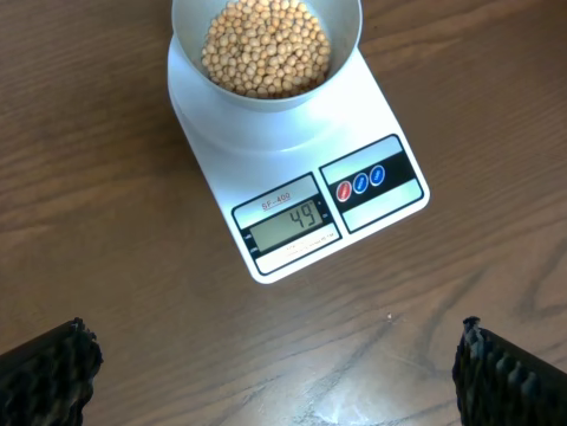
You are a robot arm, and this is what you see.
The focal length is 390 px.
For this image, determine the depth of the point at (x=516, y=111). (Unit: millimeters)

330

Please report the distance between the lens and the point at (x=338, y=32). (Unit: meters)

0.269

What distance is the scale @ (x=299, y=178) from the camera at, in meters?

0.289

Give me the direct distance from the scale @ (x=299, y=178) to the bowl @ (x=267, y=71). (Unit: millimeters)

79

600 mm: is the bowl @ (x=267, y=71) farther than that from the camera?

No.

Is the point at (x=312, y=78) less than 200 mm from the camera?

No.

